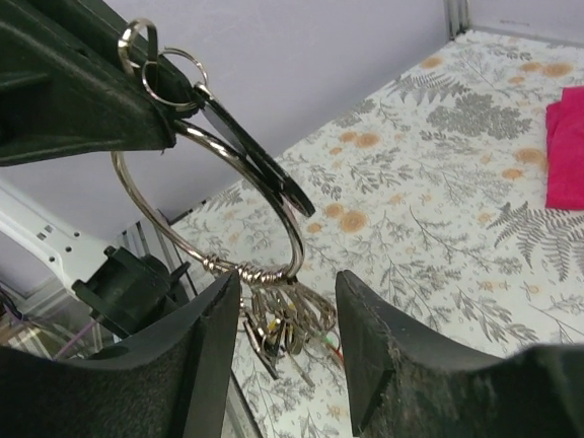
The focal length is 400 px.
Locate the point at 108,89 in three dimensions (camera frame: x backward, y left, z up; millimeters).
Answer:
(-104, 48, 34)

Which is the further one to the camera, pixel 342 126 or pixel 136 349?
pixel 342 126

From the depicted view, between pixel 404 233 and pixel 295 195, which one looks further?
pixel 404 233

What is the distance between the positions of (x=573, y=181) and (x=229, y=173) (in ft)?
1.83

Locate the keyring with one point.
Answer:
(213, 190)

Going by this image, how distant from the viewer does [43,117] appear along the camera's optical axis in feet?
0.40

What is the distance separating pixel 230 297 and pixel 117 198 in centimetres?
66.0

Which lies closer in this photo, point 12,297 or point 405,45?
point 12,297

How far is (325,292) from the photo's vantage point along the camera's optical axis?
1.575 ft

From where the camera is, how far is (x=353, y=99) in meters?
0.83

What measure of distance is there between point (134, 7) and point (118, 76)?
0.57m

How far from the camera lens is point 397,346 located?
7.8 cm

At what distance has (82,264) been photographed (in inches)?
15.94

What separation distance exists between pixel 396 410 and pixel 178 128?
92 mm

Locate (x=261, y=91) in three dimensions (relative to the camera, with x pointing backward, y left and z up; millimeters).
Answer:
(-733, 57, 233)

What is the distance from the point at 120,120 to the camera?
0.358ft

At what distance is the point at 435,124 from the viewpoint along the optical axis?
2.056ft

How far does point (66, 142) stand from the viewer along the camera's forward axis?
12.5 cm
